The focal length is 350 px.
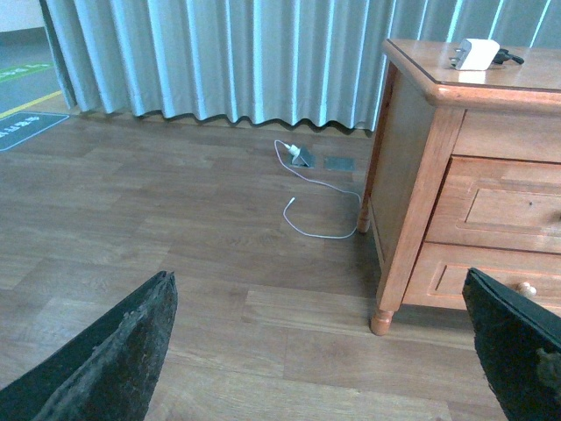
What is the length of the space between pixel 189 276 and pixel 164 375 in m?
0.27

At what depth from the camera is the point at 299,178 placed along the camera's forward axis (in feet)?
4.28

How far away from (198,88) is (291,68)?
1.456 ft

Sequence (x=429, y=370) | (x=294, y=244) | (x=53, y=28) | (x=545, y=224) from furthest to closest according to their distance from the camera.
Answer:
(x=53, y=28)
(x=294, y=244)
(x=429, y=370)
(x=545, y=224)

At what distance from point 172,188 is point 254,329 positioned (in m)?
0.66

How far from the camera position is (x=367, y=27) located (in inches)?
57.38

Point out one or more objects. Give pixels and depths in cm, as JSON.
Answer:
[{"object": "charger", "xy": [475, 55], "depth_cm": 47.3}]

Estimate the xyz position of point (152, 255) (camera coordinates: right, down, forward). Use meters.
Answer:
(-0.340, 0.107, 0.923)

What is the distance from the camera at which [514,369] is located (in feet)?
0.26

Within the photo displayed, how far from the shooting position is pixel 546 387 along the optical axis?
70mm

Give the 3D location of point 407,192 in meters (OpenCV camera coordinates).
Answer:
(0.198, -0.035, 0.544)

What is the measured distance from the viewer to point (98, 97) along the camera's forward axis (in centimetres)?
175.7

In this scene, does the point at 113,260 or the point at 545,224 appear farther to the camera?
the point at 113,260

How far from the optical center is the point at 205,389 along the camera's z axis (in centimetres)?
62.5

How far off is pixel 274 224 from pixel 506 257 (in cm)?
62.5

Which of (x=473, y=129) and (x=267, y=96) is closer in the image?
(x=473, y=129)

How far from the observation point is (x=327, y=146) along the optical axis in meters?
1.57

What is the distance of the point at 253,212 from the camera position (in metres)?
1.10
